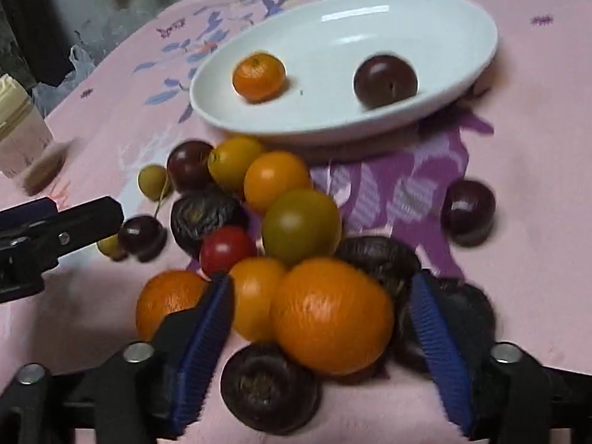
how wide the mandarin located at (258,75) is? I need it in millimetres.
44 mm
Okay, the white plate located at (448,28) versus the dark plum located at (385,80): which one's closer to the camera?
the dark plum
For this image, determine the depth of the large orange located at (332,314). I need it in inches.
4.8 in
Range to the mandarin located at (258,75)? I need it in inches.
11.6 in
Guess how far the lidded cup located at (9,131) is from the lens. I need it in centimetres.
30.0 cm
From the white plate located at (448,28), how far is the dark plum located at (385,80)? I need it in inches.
5.3 in
